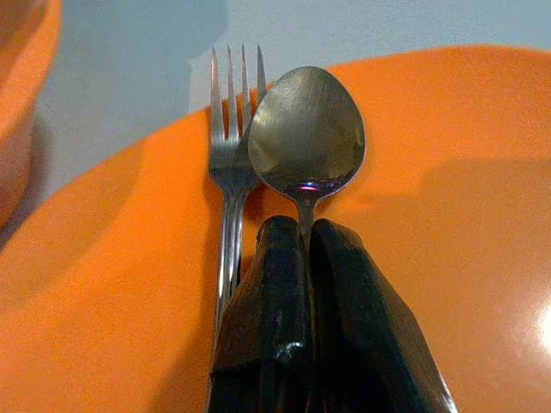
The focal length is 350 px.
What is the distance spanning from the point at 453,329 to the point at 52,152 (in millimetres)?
179

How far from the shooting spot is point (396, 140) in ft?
0.389

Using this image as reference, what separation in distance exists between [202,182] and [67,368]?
0.070m

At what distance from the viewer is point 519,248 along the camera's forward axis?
102mm

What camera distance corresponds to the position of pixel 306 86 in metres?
0.121

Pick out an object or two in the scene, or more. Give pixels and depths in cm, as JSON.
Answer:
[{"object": "fork", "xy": [232, 156], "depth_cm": 12.3}, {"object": "spoon", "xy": [306, 132], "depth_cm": 11.8}]

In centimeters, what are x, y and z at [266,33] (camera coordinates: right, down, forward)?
(-0.6, -9.2, 18.5)

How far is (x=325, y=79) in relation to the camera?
0.122 m

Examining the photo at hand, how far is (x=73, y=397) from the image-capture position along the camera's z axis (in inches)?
3.97

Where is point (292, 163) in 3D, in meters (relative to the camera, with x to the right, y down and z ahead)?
(0.005, -0.015, 0.116)

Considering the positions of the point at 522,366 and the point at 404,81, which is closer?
the point at 522,366

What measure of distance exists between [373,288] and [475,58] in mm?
105

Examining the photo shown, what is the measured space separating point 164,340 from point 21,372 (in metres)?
0.045

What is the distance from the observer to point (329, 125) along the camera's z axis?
4.63 inches

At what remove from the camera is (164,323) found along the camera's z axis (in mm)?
106

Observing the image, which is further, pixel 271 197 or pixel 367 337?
pixel 271 197

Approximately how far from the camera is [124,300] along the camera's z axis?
0.111 metres

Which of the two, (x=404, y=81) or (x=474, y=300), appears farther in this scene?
(x=404, y=81)
